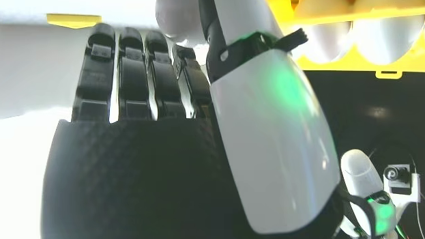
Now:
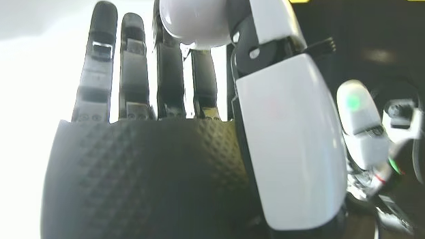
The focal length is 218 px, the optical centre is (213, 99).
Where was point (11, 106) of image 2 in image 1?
[31, 162]
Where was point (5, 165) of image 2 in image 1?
[13, 220]
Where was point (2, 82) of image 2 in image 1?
[28, 139]
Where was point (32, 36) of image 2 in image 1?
[61, 100]
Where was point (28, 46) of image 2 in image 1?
[56, 109]
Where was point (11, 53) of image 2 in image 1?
[40, 114]
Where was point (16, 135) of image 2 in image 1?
[29, 190]
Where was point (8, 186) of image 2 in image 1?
out of view
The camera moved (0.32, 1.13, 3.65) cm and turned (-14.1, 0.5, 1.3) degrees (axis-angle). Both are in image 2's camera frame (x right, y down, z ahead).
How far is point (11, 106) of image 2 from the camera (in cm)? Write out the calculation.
Same point in image 1: (31, 162)
Lens distortion: too large to triangulate
Depth by eye ≈ 27.0 cm
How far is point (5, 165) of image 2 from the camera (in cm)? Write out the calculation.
Same point in image 1: (13, 220)
Lens distortion: too large to triangulate
Depth by eye ≈ 27.5 cm
